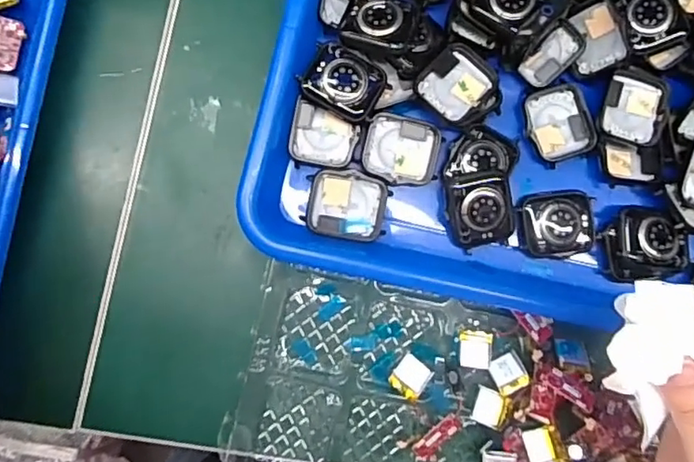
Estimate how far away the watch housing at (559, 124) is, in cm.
34.5
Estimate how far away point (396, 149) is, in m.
0.325
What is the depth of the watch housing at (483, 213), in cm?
33.0
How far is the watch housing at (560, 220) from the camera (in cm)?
33.6
